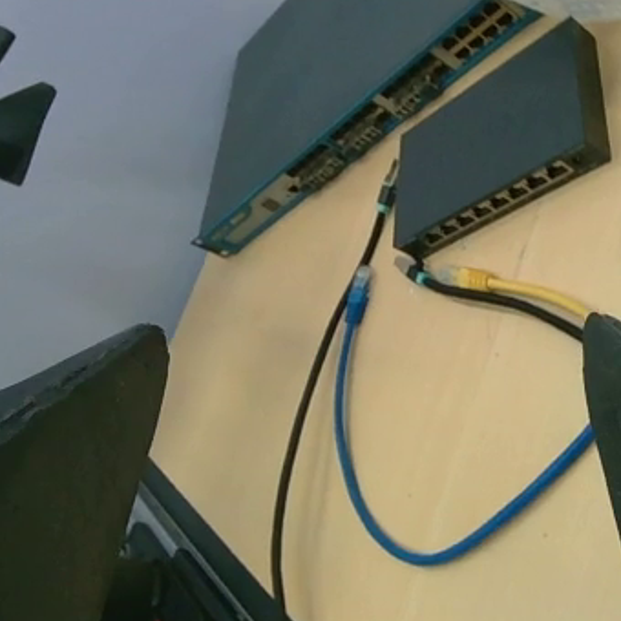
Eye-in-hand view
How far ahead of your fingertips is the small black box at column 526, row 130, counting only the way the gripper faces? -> about 23.7 cm
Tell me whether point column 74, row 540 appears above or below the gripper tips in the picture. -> below
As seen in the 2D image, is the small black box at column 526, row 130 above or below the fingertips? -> above
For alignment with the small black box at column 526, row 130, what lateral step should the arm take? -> 8.1 cm to the right
